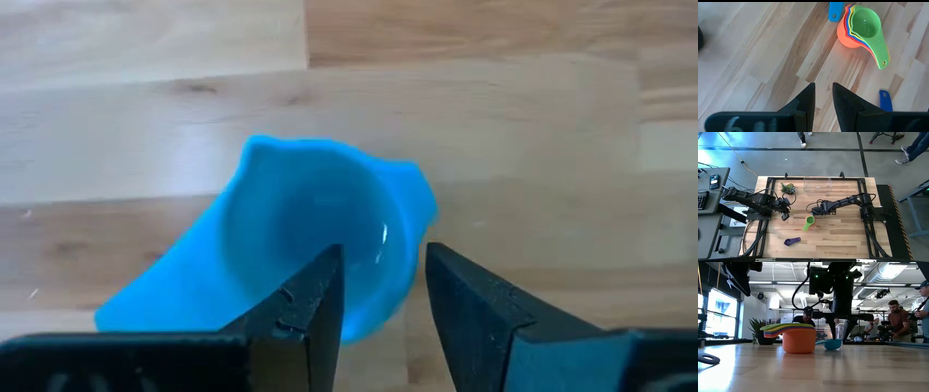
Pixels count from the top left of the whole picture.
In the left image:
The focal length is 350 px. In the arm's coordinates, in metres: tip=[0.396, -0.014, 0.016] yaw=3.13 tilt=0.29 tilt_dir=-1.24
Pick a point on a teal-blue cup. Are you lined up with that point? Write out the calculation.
Teal-blue cup: pixel (311, 235)
Where the gripper would land: (391, 240)
Offset right in the image ≈ -0.030 m
Offset up in the image ≈ 0.003 m
Image right, in the arm's axes = (cos(yaw), sin(yaw)) = (cos(3.13), sin(3.13)) = (-1.000, 0.012)
Image up, in the arm's axes = (-sin(yaw), cos(yaw)) = (-0.012, -1.000)
Move = offset right * image right + offset up * image up = -0.030 * (-1.000, 0.012) + 0.003 * (-0.012, -1.000) = (0.030, -0.003) m
Goal = tip + move = (0.396, -0.014) + (0.030, -0.003) = (0.426, -0.017) m
Distance to move = sqrt(0.030^2 + (-0.003)^2) = 0.030 m
Lined up (within 0.02 m)? 0.030 >= 0.02, so no
